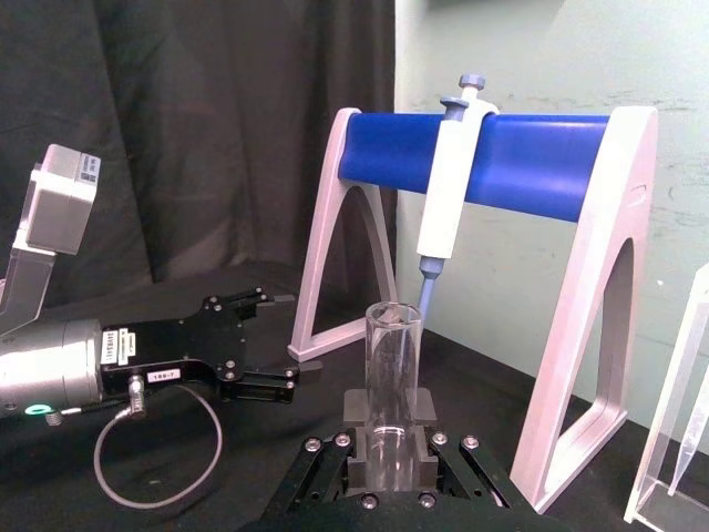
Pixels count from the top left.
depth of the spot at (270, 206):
80.7 cm.
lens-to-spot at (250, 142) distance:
74.8 cm.
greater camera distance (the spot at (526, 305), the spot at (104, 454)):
The spot at (526, 305).
